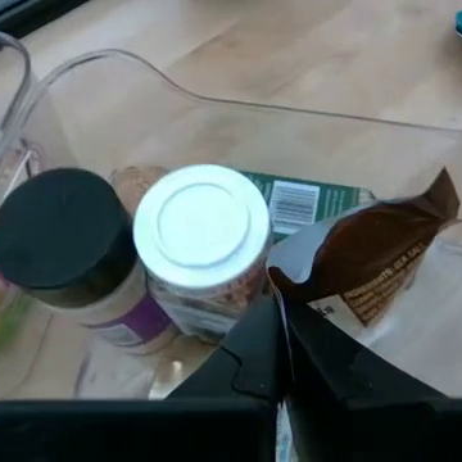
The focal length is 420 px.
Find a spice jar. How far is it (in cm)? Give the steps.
Pixel: (63, 249)
Endpoints: (27, 291), (134, 247)
Apparent span = √((134 − 27)² + (291 − 247)²) = 116 px
True span ≈ 3.6 cm
Depth = focal length × true span ÷ apparent span = 420 × 3.6 ÷ 116 = 13.0 cm
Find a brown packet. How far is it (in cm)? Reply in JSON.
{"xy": [342, 265], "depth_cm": 10.9}
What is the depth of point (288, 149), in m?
0.282
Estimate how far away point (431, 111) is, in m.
0.286
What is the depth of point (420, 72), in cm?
30.0
